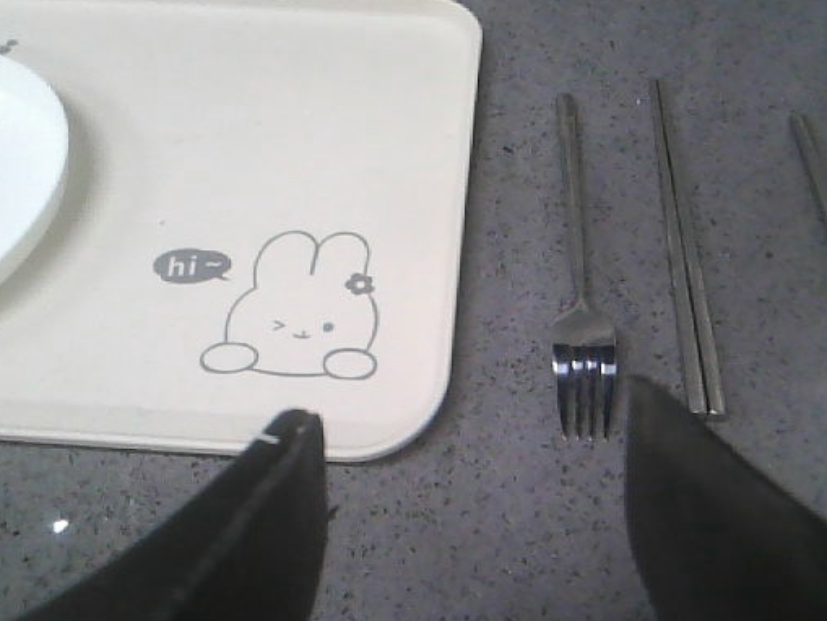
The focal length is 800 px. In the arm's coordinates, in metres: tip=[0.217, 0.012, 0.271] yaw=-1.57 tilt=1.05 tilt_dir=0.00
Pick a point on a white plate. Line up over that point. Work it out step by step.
White plate: pixel (8, 130)
Spot straight below the gripper: below the picture
Offset right in the picture ≈ -0.222 m
Offset up in the picture ≈ 0.235 m
Picture right, in the arm's axes = (cos(yaw), sin(yaw)) = (cos(-1.57), sin(-1.57)) = (0.001, -1.000)
Picture up, in the arm's axes = (-sin(yaw), cos(yaw)) = (1.000, 0.001)
Move = offset right × picture right + offset up × picture up = -0.222 × (0.001, -1.000) + 0.235 × (1.000, 0.001) = (0.235, 0.222) m
Goal = tip + move = (0.217, 0.012) + (0.235, 0.222) = (0.452, 0.234) m
Length of the move = √(0.235² + 0.222²) = 0.323 m
Lined up before the move (within 0.02 m)? 0.323 ≥ 0.02, so no
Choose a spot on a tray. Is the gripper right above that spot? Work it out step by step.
Tray: pixel (244, 262)
Spot straight below the gripper: below the picture
Offset right in the picture ≈ -0.099 m
Offset up in the picture ≈ 0.158 m
Picture right, in the arm's axes = (cos(yaw), sin(yaw)) = (cos(-1.57), sin(-1.57)) = (0.001, -1.000)
Picture up, in the arm's axes = (-sin(yaw), cos(yaw)) = (1.000, 0.001)
Move = offset right × picture right + offset up × picture up = -0.099 × (0.001, -1.000) + 0.158 × (1.000, 0.001) = (0.158, 0.099) m
Goal = tip + move = (0.217, 0.012) + (0.158, 0.099) = (0.375, 0.111) m
Length of the move = √(0.158² + 0.099²) = 0.186 m
Lined up (within 0.02 m)? 0.186 ≥ 0.02, so no
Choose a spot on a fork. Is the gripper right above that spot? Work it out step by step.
Fork: pixel (584, 334)
Spot straight below the gripper: below the picture
Offset right in the picture ≈ 0.040 m
Offset up in the picture ≈ 0.120 m
Picture right, in the arm's axes = (cos(yaw), sin(yaw)) = (cos(-1.57), sin(-1.57)) = (0.001, -1.000)
Picture up, in the arm's axes = (-sin(yaw), cos(yaw)) = (1.000, 0.001)
Move = offset right × picture right + offset up × picture up = 0.040 × (0.001, -1.000) + 0.120 × (1.000, 0.001) = (0.120, -0.040) m
Goal = tip + move = (0.217, 0.012) + (0.120, -0.040) = (0.337, -0.028) m
Length of the move = √(0.120² + (-0.040)²) = 0.126 m
Lined up (within 0.02 m)? 0.126 ≥ 0.02, so no
